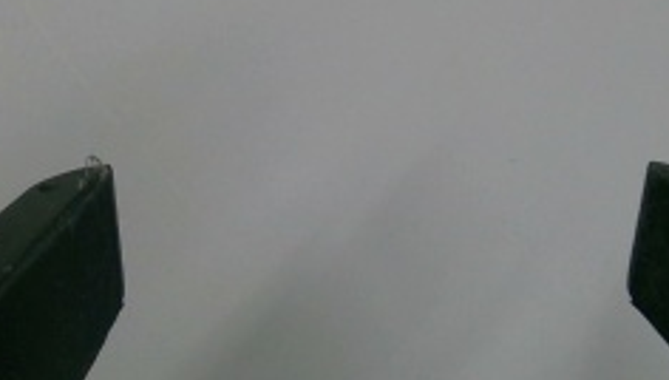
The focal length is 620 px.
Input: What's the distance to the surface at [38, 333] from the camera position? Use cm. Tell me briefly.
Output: It's roughly 7.2 cm from the lens.
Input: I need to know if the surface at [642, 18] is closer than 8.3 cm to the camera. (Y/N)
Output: N
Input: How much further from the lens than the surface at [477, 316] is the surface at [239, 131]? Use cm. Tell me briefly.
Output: It's 2.3 cm deeper.
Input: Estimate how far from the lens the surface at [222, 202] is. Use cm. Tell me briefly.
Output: About 16.2 cm.
